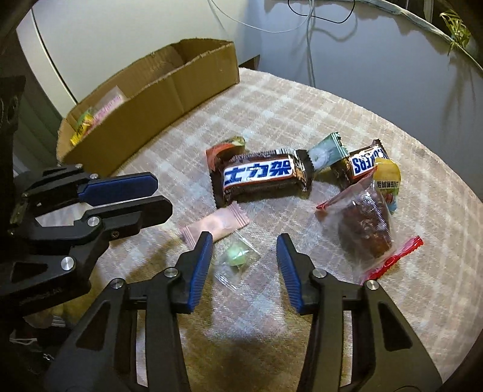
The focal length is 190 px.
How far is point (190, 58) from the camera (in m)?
0.277
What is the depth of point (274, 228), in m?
0.132
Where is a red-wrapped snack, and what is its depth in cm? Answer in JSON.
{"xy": [366, 230], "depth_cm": 9.6}
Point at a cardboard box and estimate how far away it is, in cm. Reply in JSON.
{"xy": [166, 83], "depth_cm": 16.0}
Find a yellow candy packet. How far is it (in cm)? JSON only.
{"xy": [388, 175], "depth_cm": 11.6}
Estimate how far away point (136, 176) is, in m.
0.114
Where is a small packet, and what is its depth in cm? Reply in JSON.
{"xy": [227, 219], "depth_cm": 13.9}
